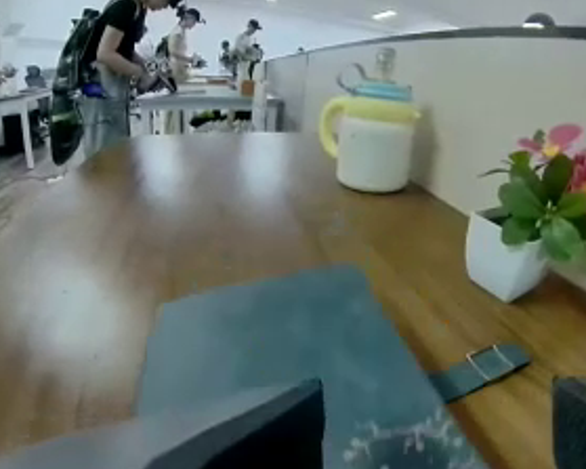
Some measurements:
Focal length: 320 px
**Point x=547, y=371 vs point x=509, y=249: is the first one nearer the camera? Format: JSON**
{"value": true}

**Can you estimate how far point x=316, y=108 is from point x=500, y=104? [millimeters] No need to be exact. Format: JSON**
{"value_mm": 933}

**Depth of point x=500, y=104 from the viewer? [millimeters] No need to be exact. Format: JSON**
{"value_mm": 310}

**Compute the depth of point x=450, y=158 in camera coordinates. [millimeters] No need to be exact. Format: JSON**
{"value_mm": 422}

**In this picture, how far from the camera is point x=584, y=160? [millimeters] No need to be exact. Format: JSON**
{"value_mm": 148}

